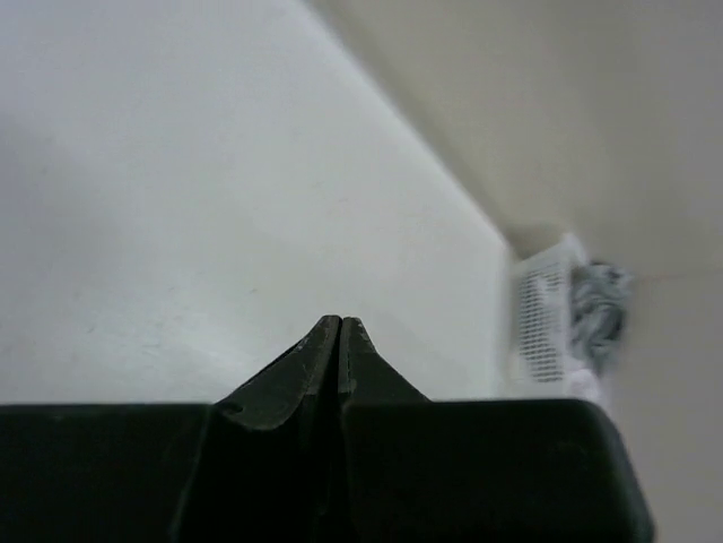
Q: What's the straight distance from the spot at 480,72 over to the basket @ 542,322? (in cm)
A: My estimate is 44.1 cm.
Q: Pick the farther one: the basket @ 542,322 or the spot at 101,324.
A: That's the basket @ 542,322.
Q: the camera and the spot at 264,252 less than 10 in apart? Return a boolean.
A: False
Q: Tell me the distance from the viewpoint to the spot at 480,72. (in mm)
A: Maybe 592 mm.
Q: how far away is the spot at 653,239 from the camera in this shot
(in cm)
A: About 80.1 cm.
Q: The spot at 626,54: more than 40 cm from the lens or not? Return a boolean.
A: True
